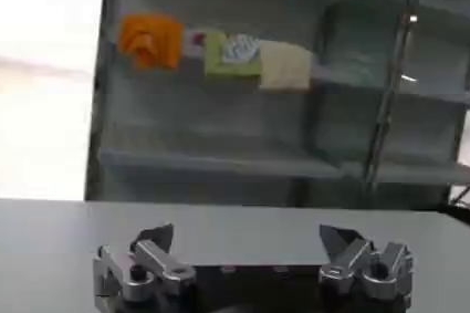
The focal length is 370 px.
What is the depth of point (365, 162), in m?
1.330
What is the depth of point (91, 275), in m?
0.417
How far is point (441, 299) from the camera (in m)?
0.492
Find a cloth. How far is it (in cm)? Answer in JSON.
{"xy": [152, 32], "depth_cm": 108.1}
